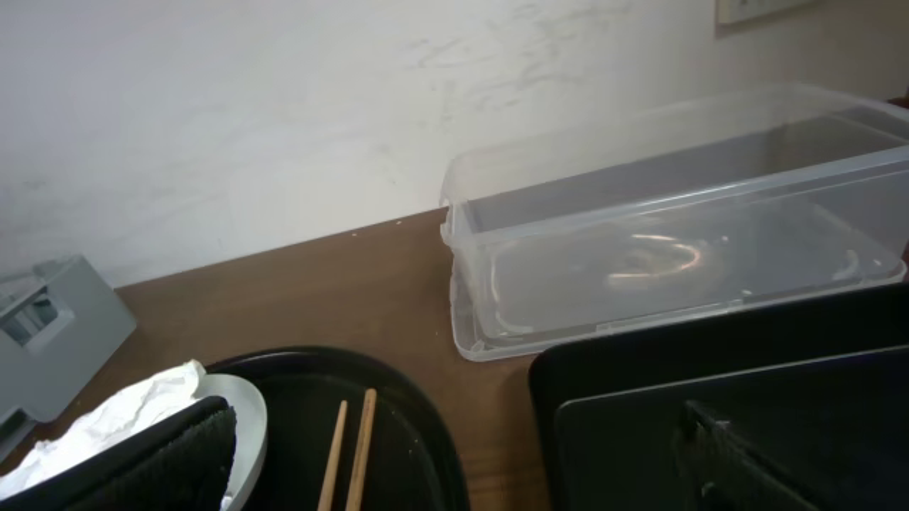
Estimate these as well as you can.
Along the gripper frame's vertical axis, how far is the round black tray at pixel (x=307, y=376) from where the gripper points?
18.0 centimeters down
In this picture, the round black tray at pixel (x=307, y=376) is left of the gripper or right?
left
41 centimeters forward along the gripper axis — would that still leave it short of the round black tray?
no
